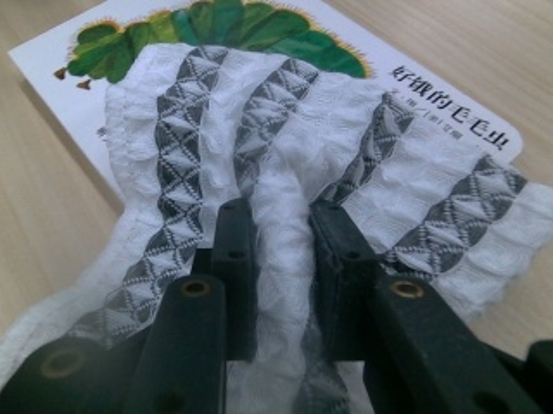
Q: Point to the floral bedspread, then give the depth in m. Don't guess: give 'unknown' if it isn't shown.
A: unknown
Q: Please tell me the depth of the patterned cloth @ (268, 163) as seen from the camera. Don't guess: give 'unknown' if it isn't shown.
A: ~0.099 m
Q: Compute the depth of pixel (313, 159) in camera coordinates.
A: ~0.101 m
Q: Guess how far pixel (403, 230) is from the lens.
A: ~0.099 m
